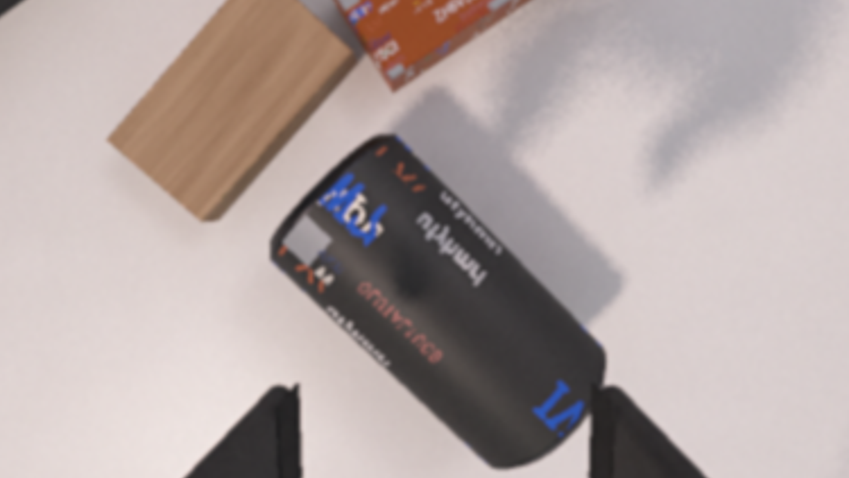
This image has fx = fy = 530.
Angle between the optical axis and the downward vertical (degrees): 4°
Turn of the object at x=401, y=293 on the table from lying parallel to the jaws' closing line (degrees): 45°
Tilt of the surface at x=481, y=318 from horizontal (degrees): 15°
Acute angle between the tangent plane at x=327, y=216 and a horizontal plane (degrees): 5°
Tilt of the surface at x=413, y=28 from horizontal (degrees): 0°
